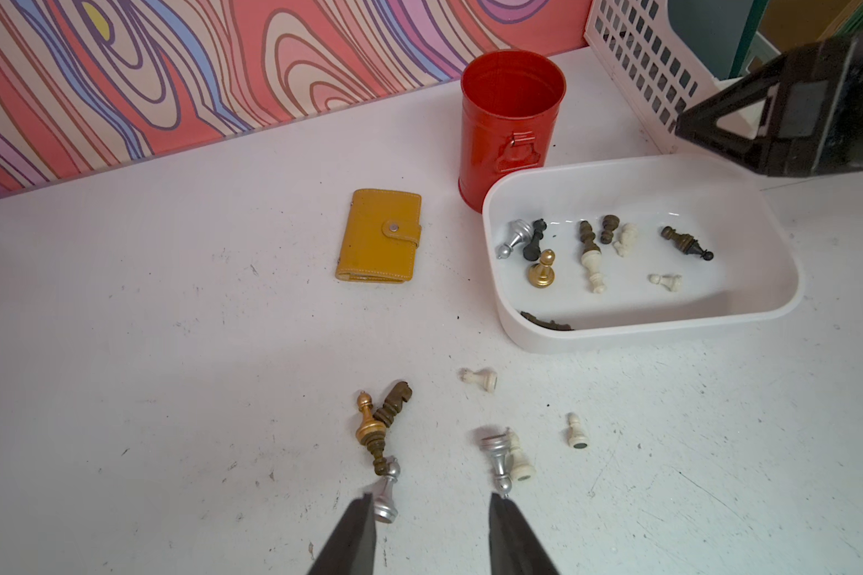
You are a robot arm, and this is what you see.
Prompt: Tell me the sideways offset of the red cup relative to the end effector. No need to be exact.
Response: The left-right offset of the red cup with respect to the end effector is 7 cm right.

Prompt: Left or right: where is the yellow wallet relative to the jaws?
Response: Horizontally, the yellow wallet is offset from the gripper to the left.

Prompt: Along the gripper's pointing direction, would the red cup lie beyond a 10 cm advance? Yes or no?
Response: Yes

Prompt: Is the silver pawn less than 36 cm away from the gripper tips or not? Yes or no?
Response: Yes

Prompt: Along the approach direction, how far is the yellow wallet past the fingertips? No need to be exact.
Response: Looking down the gripper's axis, the fingertips are behind the yellow wallet by 31 cm.

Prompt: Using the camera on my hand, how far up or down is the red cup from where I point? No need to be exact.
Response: The up/down offset of the red cup from the tool axis, in the tool frame, is 8 cm up.

